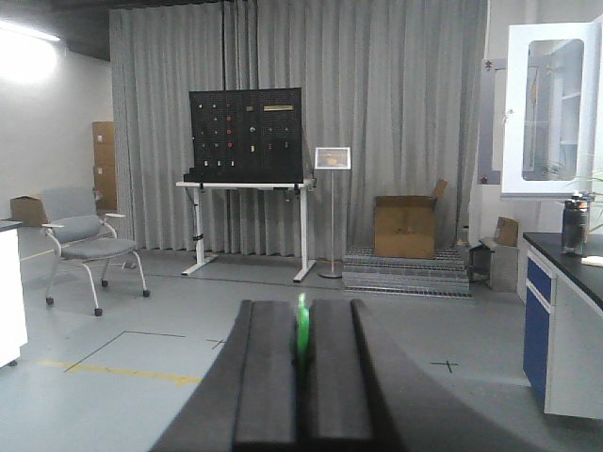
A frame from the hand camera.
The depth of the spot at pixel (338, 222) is 444.3 cm.
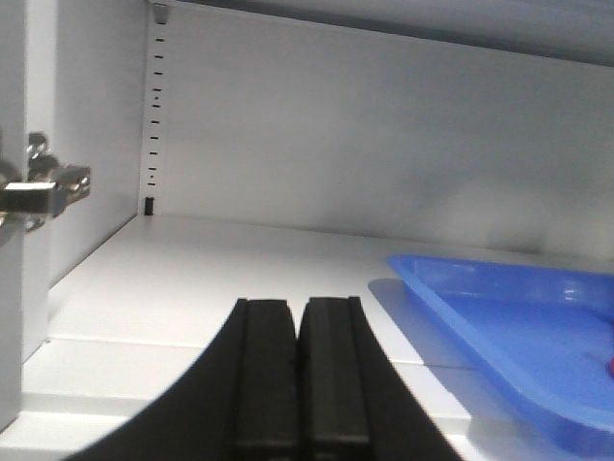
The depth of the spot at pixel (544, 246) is 68.2 cm.
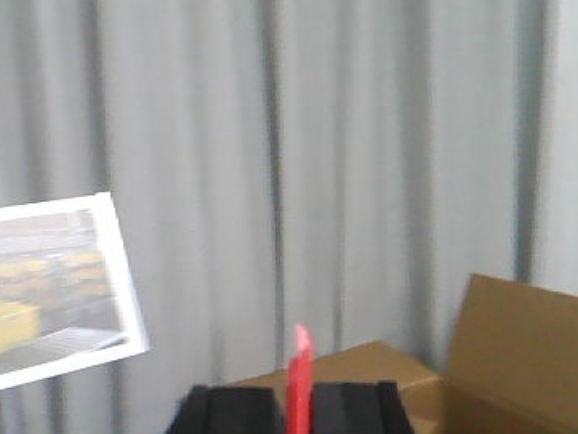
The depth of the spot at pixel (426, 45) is 154.2 cm.
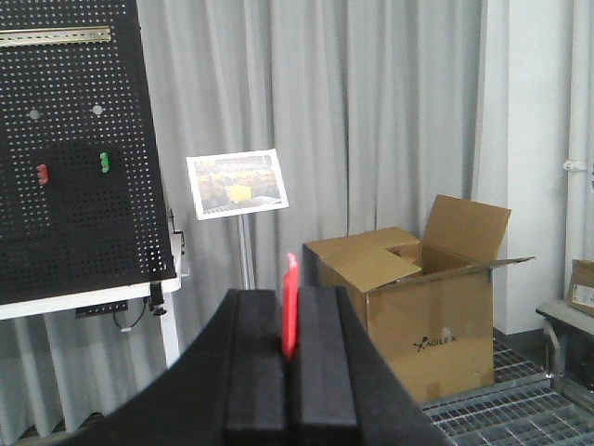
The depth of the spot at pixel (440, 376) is 162.0 cm.
